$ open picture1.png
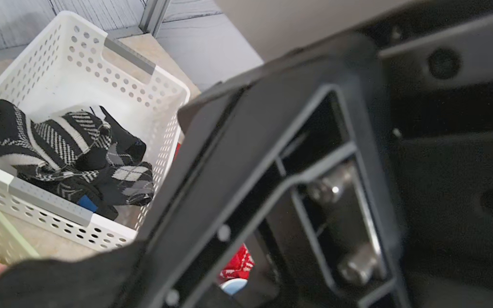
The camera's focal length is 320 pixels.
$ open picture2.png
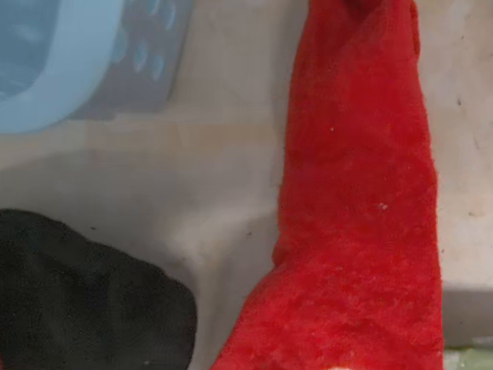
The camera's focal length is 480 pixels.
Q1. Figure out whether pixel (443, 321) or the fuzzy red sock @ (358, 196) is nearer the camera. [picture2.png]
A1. The fuzzy red sock @ (358, 196).

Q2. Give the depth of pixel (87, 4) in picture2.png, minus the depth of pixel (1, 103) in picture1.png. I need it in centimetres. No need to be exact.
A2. -23 centimetres.

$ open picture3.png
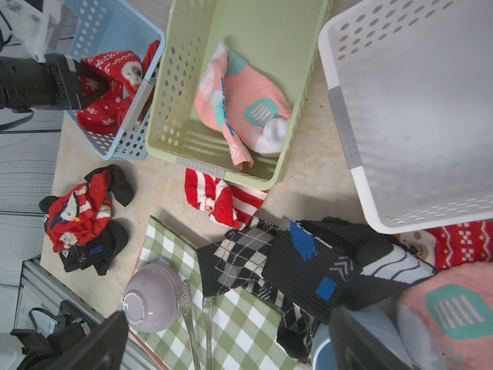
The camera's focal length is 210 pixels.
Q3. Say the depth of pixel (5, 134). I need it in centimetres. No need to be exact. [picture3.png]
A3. 45 centimetres.

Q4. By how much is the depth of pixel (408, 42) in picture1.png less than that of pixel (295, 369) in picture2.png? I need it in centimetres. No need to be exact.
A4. 8 centimetres.

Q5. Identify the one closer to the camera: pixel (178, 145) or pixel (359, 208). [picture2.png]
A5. Pixel (359, 208).

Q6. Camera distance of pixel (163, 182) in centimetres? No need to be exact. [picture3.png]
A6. 39 centimetres.

